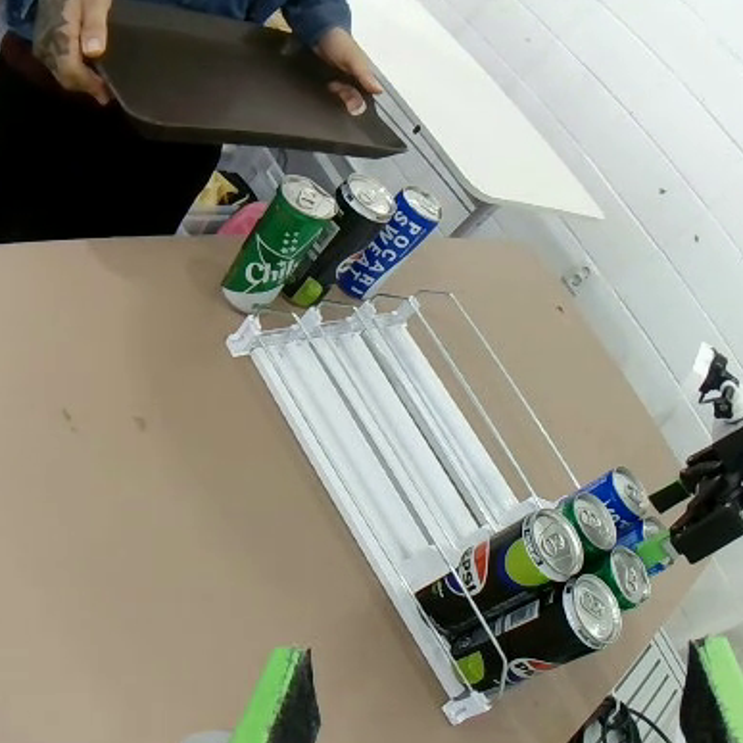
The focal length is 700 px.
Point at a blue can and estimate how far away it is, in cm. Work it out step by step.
Pixel: (617, 490)
Opposite edges: (601, 476), (641, 520)
Span in the image = √((641 - 601)² + (520 - 476)²) = 59 px
True span ≈ 5.4 cm
Distance = focal length · true span / span in the image = 700 · 5.4 / 59 = 64.1 cm
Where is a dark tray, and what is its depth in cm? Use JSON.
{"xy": [194, 77], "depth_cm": 56.4}
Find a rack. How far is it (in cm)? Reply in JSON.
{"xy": [421, 490], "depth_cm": 63.6}
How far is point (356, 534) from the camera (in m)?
0.567
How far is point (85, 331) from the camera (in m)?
0.503
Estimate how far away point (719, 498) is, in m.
0.530
